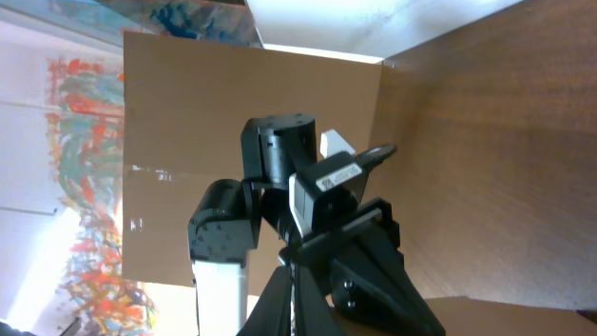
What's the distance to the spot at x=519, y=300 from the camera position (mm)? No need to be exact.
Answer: 330
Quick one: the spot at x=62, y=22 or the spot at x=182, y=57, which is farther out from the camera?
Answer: spot at x=62, y=22
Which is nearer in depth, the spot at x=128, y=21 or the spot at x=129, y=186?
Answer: spot at x=129, y=186
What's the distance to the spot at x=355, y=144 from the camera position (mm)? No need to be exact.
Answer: 944
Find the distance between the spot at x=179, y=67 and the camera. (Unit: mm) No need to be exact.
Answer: 885
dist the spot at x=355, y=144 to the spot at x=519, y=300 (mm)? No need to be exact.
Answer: 654
